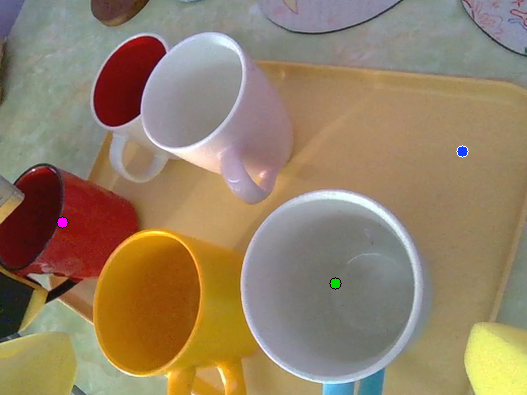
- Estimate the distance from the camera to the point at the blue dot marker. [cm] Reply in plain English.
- Somewhere near 25.7 cm.
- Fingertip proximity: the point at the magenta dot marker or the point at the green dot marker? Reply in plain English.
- the point at the green dot marker
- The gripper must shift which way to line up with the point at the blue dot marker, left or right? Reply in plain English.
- right
